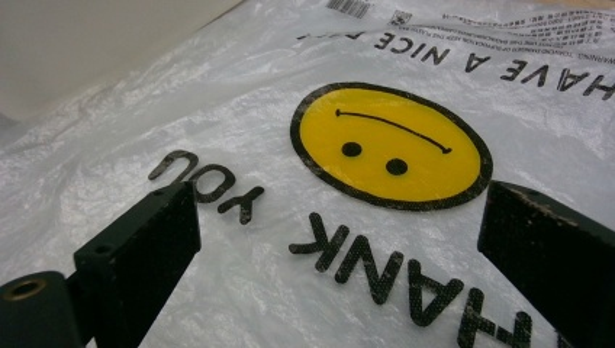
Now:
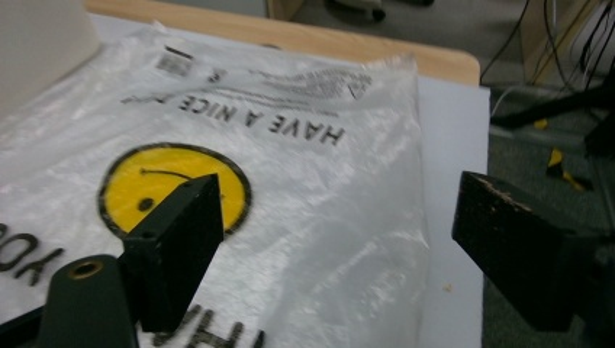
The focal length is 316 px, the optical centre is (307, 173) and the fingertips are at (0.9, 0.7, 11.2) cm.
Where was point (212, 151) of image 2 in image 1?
[420, 97]
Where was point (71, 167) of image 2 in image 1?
[254, 101]
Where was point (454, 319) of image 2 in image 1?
out of view
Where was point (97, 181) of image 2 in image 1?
[288, 119]
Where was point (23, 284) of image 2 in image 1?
[234, 221]
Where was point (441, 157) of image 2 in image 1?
out of view
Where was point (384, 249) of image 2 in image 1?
out of view
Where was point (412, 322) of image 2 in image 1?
out of view
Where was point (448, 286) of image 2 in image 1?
out of view
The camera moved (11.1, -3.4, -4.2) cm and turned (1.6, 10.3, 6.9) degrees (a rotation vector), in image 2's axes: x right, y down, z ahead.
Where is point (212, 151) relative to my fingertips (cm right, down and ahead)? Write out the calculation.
Match in image 1: (420, 97)
Lens distortion: small
Without the rotation = (420, 97) rotated by (-1.6, -10.3, -6.9) degrees = (350, 100)
Disparity in x = 350 - 212 = 138 px
Pixels from centre = 350 - 307 = 43 px
Depth = (focal length * move right - pixels from centre * move ahead) / disparity = (316 * 11.1 - 43 * (-4.2)) / 138 = (3507.6 - (-180.6)) / 138 = 3688.2 / 138 = 26.7 cm
Right of the camera = (x - centre x) * depth / focal length = (212 - 307) * 26.7 / 316 = -8.0 cm
Down from the camera = (y - centre y) * depth / focal length = (151 - 173) * 26.7 / 316 = -1.9 cm
From the fingertips = (right, down, depth) - fingertips = (-8.0, -1.9, 26.7) - (0.9, 0.7, 11.2) = (-8.9, -2.6, 15.5) cm
Between the fingers? no
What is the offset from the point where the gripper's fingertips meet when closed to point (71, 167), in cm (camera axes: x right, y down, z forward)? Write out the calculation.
Match in image 1: (254, 101)
Lens distortion: small
Without the rotation = (254, 101) rotated by (-1.6, -10.3, -6.9) degrees = (185, 118)
Disparity in x = 185 - 71 = 114 px
Pixels from centre = 185 - 307 = -122 px
Depth = (focal length * move right - pixels from centre * move ahead) / disparity = (316 * 11.1 - (-122) * (-4.2)) / 114 = (3507.6 - 512.4) / 114 = 2995.2 / 114 = 26.3 cm
Right of the camera ~ -19.8 cm
Down from the camera ~ -0.5 cm
From the fingertips = (right, down, depth) - fingertips = (-19.8, -0.5, 26.3) - (0.9, 0.7, 11.2) = (-20.7, -1.2, 15.1) cm
Between the fingers? no
